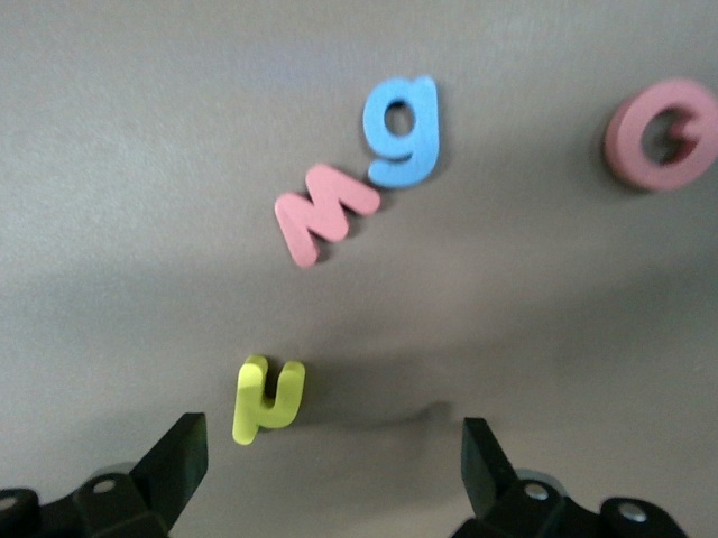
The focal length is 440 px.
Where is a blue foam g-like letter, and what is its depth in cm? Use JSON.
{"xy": [410, 154], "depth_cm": 14.0}
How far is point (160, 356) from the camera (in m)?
0.165
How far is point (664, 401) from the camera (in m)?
0.163
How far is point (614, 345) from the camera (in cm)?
15.9
